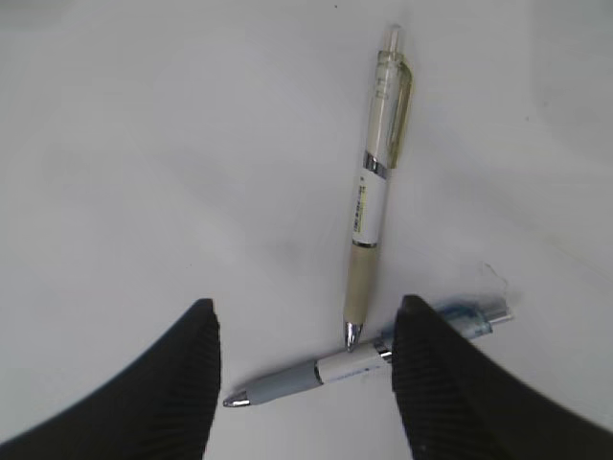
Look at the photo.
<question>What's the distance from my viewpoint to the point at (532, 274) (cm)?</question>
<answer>21.6 centimetres</answer>
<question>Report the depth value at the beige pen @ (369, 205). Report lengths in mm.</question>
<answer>212 millimetres</answer>
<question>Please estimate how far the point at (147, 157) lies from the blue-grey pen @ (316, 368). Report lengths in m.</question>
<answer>0.136 metres</answer>
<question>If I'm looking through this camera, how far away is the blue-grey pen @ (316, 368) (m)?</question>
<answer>0.236 metres</answer>
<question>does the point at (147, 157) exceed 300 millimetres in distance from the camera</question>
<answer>no</answer>
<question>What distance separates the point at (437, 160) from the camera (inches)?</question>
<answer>8.4 inches</answer>
